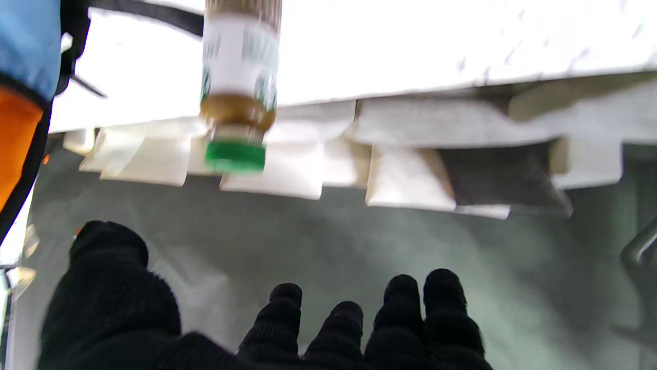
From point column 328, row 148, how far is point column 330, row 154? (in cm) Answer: approx 1.8 cm
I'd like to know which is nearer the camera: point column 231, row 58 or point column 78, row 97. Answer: The nearer one is point column 231, row 58.
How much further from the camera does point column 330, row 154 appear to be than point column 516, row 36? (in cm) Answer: Depth difference is 43.3 cm.
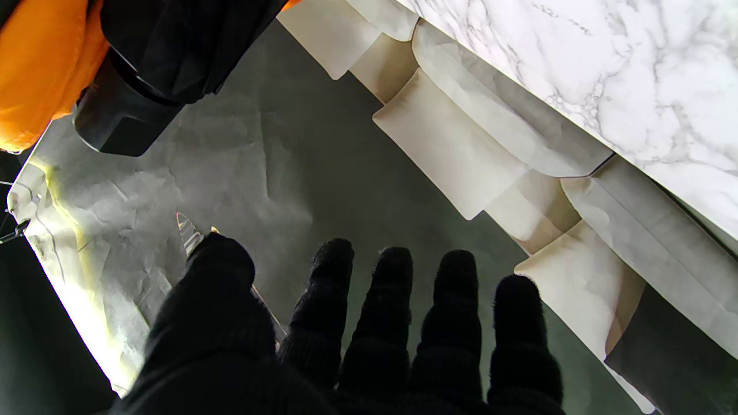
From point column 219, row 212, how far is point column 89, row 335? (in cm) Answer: approx 49.9 cm
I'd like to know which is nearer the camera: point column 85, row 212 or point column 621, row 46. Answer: The nearer one is point column 621, row 46.
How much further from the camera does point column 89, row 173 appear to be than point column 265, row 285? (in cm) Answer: Depth difference is 20.5 cm.
